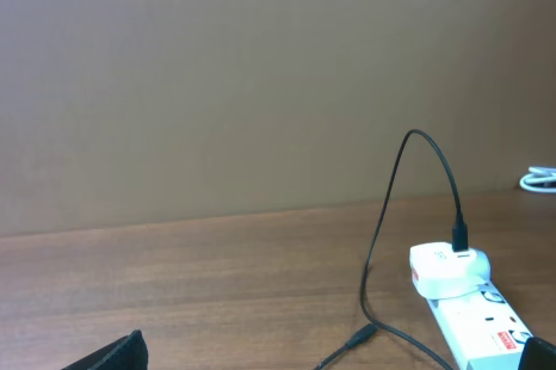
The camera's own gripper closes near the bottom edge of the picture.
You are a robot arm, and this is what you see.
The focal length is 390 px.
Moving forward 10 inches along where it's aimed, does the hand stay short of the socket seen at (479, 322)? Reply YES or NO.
NO
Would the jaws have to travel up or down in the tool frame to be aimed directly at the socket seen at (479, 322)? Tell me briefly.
It's down in the gripper's frame.
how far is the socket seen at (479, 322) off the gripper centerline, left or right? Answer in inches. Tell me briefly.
It's 4.8 inches to the right.
